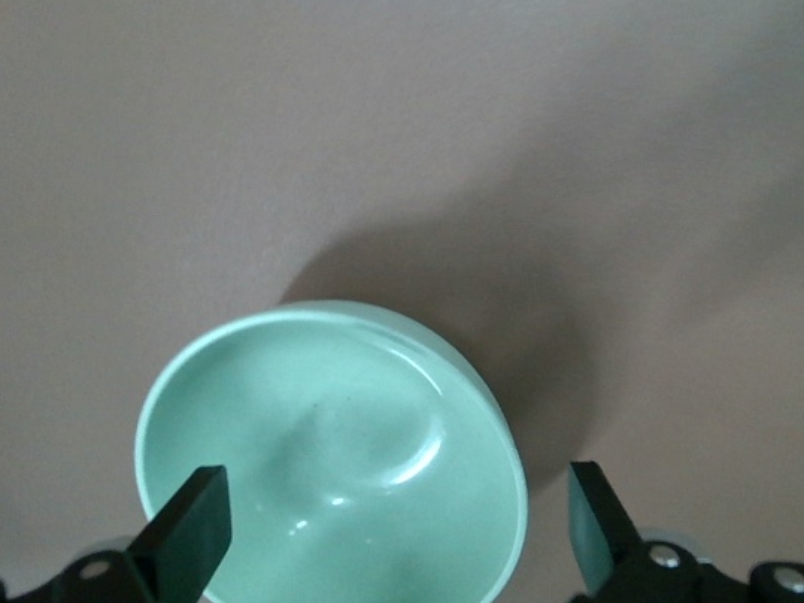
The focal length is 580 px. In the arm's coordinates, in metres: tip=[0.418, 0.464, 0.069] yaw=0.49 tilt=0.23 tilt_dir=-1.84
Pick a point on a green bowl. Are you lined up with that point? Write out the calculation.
Green bowl: at (364, 445)
Where the gripper would land: (431, 382)
Gap right in the picture ≈ -0.027 m
Gap up in the picture ≈ -0.030 m
Picture right, in the arm's axes = (cos(yaw), sin(yaw)) = (cos(0.49), sin(0.49)) = (0.882, 0.471)
Picture up, in the arm's axes = (-sin(yaw), cos(yaw)) = (-0.471, 0.882)
Move = gap right · picture right + gap up · picture up = -0.027 · (0.882, 0.471) + (-0.030) · (-0.471, 0.882) = (-0.010, -0.039) m
Goal = tip + move = (0.418, 0.464) + (-0.010, -0.039) = (0.408, 0.425) m
Distance to move = √((-0.010)² + (-0.039)²) = 0.040 m
Lined up (within 0.02 m)? 0.040 ≥ 0.02, so no
